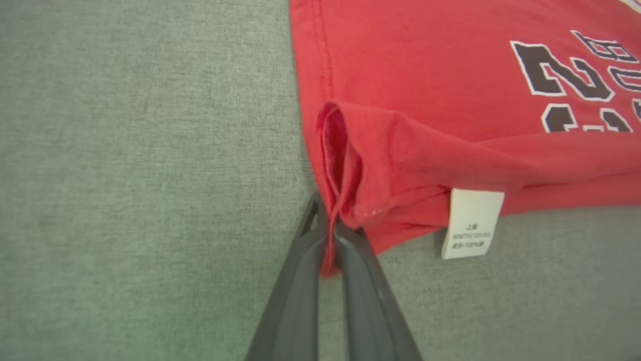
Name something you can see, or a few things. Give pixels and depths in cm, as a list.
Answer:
- label (470, 220): 10.8 cm

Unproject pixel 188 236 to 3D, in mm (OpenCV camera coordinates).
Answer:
(-52, 18, 92)

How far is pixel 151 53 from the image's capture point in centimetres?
10.8

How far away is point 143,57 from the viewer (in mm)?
106

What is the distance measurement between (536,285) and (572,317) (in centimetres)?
2.8

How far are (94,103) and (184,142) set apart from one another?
0.137 feet

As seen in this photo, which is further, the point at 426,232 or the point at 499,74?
the point at 499,74

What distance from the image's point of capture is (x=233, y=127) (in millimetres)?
105

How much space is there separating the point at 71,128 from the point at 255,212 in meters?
0.082

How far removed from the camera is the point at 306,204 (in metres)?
0.102

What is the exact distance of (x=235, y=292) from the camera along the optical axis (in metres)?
0.091

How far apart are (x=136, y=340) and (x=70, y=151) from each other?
77mm

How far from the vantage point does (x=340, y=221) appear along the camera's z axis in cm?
8.6

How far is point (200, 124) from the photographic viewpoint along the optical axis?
10.3 centimetres

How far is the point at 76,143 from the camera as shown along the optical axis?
9.2cm

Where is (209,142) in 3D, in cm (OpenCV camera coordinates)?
(-4.8, -2.0, 10.2)

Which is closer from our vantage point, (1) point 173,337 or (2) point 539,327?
(1) point 173,337
